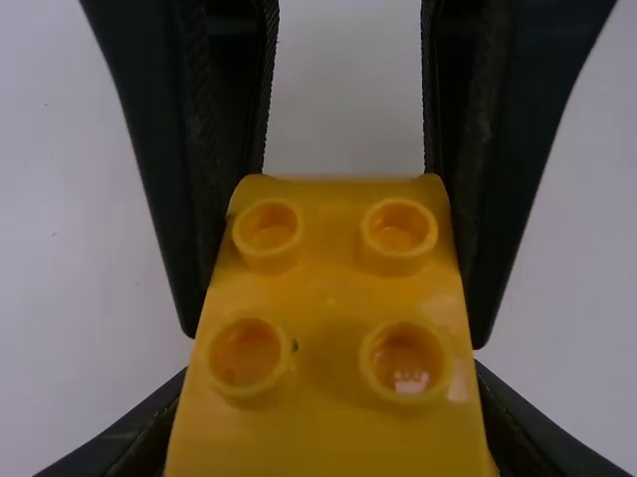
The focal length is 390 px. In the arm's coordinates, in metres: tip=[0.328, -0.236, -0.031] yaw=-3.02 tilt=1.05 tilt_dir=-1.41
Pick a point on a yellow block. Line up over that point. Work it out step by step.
Yellow block: at (333, 299)
Going straight down, the gripper lands at: (329, 383)
Error right in the picture ≈ 0.004 m
Error up in the picture ≈ -0.002 m
Picture right, in the arm's axes = (cos(yaw), sin(yaw)) = (cos(-3.02), sin(-3.02)) = (-0.993, -0.121)
Picture up, in the arm's axes = (-sin(yaw), cos(yaw)) = (0.121, -0.993)
Move = error right × picture right + error up × picture up = 0.004 × (-0.993, -0.121) + (-0.002) × (0.121, -0.993) = (-0.004, 0.002) m
New position = tip + move = (0.328, -0.236) + (-0.004, 0.002) = (0.324, -0.234) m
Distance to move = √((-0.004)² + 0.002²) = 0.004 m
Lined up before moving (within 0.02 m)? 0.004 < 0.02, so yes
